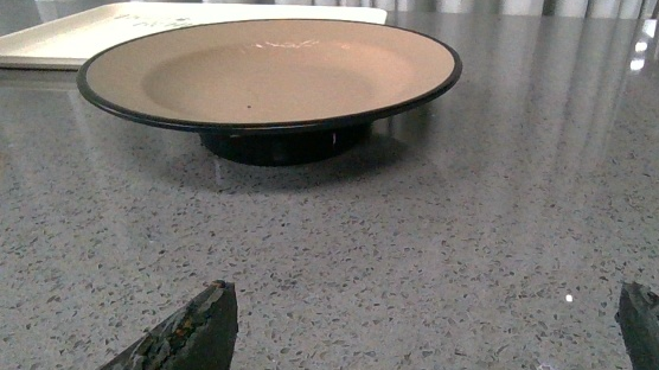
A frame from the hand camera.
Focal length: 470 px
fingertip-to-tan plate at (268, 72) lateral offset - 9.1 cm to the left
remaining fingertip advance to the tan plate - 26.9 cm
